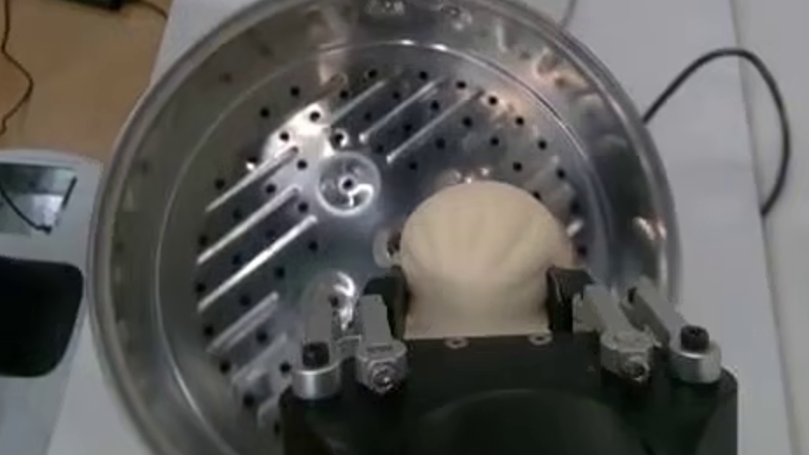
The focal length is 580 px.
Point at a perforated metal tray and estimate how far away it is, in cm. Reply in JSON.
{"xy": [386, 86], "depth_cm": 39.3}
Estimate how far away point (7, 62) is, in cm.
130.5
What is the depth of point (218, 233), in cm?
35.0
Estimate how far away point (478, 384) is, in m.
0.145
